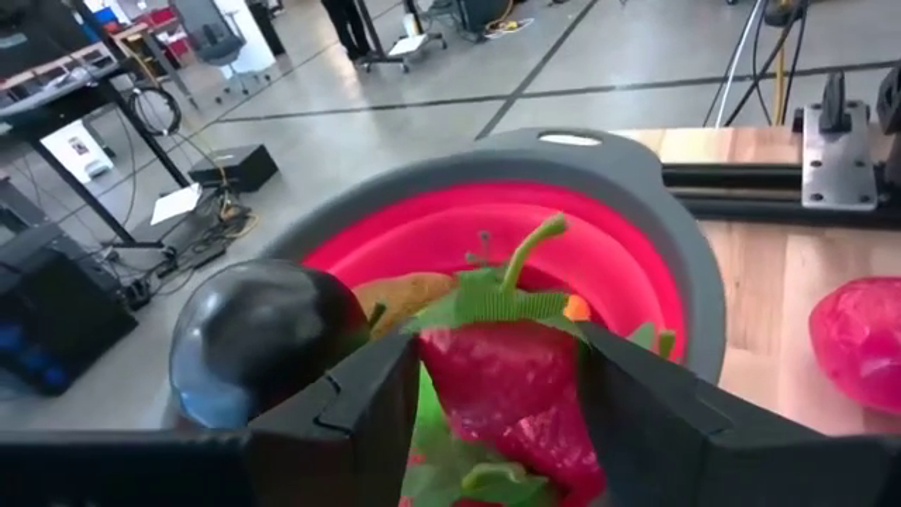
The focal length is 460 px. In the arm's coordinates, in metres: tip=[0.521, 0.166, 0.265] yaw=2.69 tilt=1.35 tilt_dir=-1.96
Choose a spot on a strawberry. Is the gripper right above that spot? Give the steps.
Strawberry: pixel (501, 380)
Spot straight below the gripper: (496, 337)
Gap right in the picture ≈ 0.000 m
Gap up in the picture ≈ -0.017 m
Picture right, in the arm's axes = (cos(yaw), sin(yaw)) = (cos(2.69), sin(2.69)) = (-0.900, 0.436)
Picture up, in the arm's axes = (-sin(yaw), cos(yaw)) = (-0.436, -0.900)
Move = gap right * picture right + gap up * picture up = 0.000 * (-0.900, 0.436) + (-0.017) * (-0.436, -0.900) = (0.007, 0.015) m
Target = tip + move = (0.521, 0.166) + (0.007, 0.015) = (0.528, 0.181) m
Length of the move = sqrt(0.007^2 + 0.015^2) = 0.017 m
Lined up (within 0.02 m)? 0.017 < 0.02, so yes
